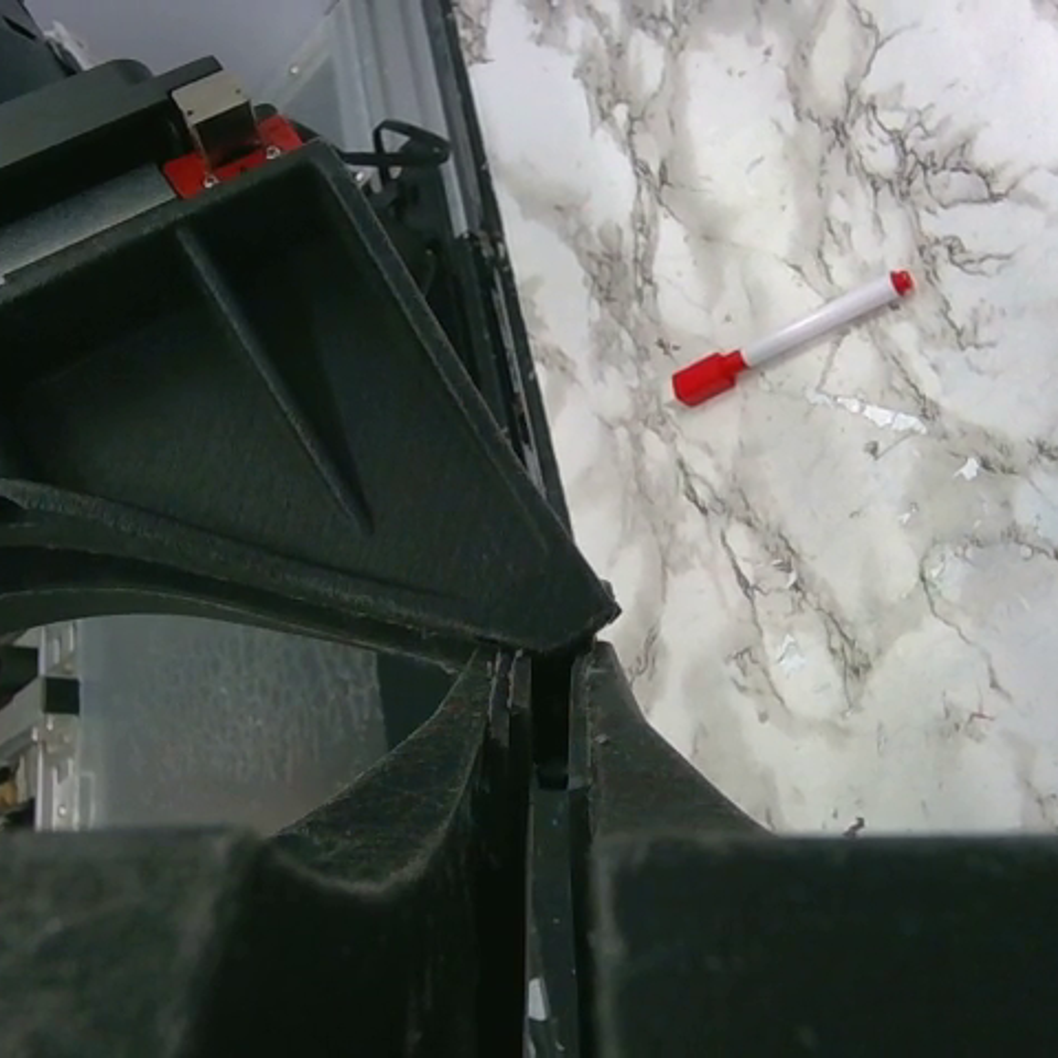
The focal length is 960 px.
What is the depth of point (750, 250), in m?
0.41
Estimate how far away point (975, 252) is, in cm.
34.4
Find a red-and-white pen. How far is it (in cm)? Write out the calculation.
Position in the image: (704, 380)
Opposite edges: (675, 393), (908, 277)
Span in pixels = sqrt((908 - 675)^2 + (393 - 277)^2) = 260 px
Physical span ≈ 10.4 cm
Distance from the camera = focal length * physical span / span in pixels = 960 * 10.4 / 260 = 38.4 cm
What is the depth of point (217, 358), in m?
0.14
